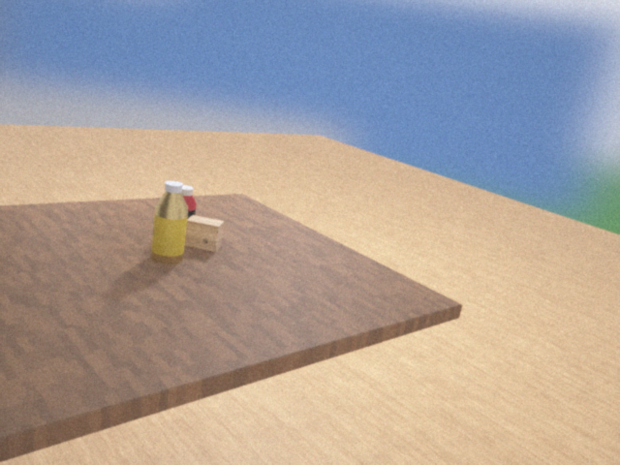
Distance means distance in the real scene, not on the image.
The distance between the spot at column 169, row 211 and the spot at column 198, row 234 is 12.8 centimeters.
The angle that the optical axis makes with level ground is 18 deg.
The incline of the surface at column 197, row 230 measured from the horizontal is 90 deg.
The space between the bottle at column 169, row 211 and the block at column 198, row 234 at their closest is 4.8 centimeters.
